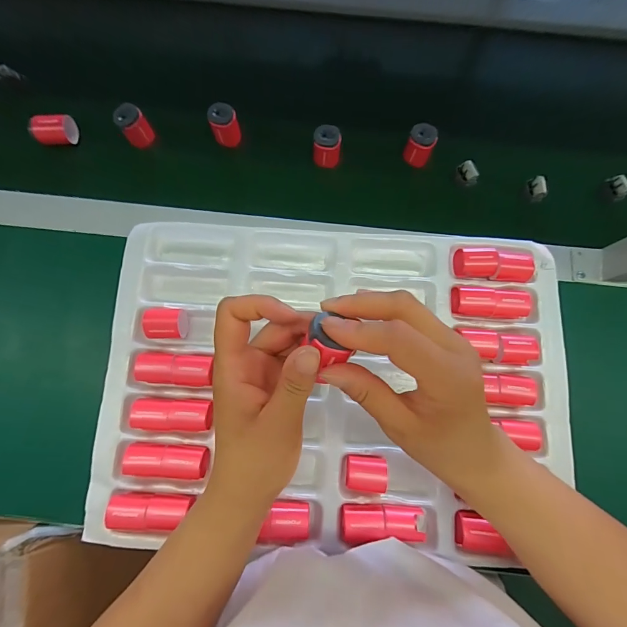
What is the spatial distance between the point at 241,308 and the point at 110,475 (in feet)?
0.813

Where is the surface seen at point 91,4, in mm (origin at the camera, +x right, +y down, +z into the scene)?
(-593, -827, 954)

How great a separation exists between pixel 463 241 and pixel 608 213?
24.6 cm

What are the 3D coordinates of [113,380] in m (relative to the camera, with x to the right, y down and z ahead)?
(-0.199, 0.066, 0.356)

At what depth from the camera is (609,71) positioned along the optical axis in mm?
498

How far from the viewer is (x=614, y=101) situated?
0.490 metres

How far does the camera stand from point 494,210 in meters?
0.587

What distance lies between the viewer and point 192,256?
0.401 m

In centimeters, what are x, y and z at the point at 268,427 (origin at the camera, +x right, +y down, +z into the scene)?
(-2.6, 6.7, 20.8)

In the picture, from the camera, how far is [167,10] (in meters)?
1.017

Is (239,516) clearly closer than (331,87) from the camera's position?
Yes

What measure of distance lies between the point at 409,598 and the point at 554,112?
0.651m

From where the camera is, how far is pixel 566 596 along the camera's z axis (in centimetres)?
25.3

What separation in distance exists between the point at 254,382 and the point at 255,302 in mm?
51

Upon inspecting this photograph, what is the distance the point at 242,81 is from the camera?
46.22 inches

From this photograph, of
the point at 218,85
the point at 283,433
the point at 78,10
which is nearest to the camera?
the point at 283,433

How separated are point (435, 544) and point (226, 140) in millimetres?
483

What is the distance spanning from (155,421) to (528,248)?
1.382 ft

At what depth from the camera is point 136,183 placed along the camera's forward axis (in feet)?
4.031

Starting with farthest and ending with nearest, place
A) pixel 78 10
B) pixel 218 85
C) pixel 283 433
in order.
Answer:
pixel 218 85
pixel 78 10
pixel 283 433

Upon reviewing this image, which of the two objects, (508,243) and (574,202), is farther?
(574,202)

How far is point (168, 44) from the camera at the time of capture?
3.519 ft

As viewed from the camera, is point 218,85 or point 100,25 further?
point 218,85
